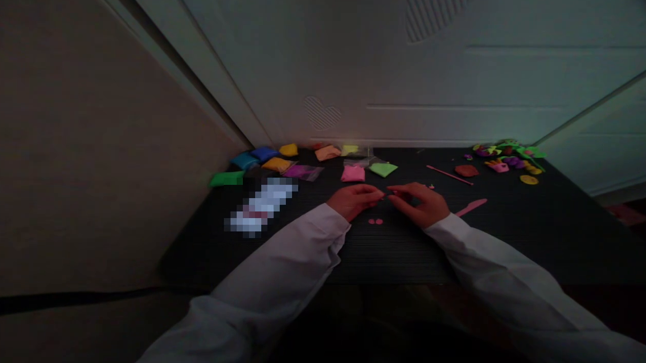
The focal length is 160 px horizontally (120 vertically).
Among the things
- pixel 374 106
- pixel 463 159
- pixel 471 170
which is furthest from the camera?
pixel 374 106

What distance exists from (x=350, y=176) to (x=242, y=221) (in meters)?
0.231

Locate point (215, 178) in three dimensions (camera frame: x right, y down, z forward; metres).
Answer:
(-0.223, -0.009, 0.391)

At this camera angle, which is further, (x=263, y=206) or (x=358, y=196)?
(x=263, y=206)

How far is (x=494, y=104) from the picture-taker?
0.357 meters

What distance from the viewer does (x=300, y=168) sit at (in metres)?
0.377

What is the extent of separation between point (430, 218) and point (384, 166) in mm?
192

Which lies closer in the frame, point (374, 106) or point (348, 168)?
point (348, 168)

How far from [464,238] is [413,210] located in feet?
0.251

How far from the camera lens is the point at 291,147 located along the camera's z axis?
43.5 centimetres

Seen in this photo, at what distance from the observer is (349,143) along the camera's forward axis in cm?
42.7

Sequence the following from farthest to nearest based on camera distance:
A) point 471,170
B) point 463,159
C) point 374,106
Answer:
point 374,106 > point 463,159 > point 471,170

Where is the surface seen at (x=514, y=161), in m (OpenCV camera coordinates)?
(0.456, -0.064, 0.314)

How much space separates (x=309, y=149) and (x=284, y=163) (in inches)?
3.19

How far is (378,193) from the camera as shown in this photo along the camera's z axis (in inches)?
9.48

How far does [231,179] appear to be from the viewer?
393 millimetres

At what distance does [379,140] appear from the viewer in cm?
41.1

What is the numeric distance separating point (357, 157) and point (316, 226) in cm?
24.5

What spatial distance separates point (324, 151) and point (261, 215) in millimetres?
232

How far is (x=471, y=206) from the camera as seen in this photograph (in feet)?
0.890

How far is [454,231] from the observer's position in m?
0.189

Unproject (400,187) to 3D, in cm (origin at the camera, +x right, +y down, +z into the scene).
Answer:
(12.0, 1.1, 23.5)
